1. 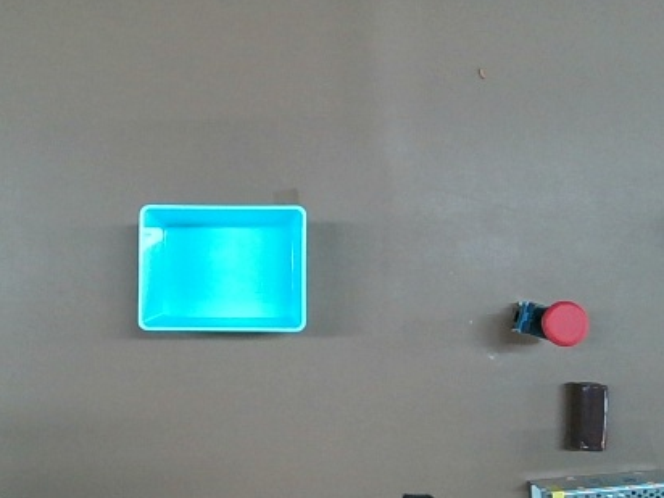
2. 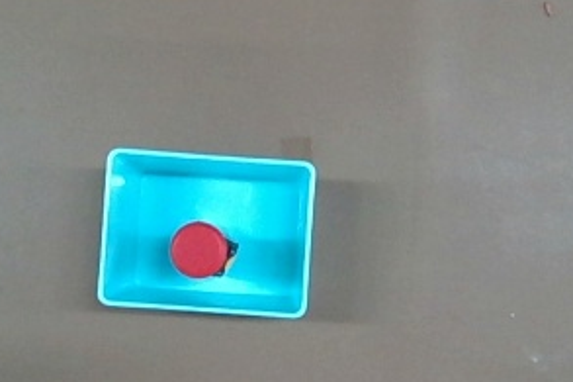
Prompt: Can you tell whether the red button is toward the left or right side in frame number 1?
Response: right

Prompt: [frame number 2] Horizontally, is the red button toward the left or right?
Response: left

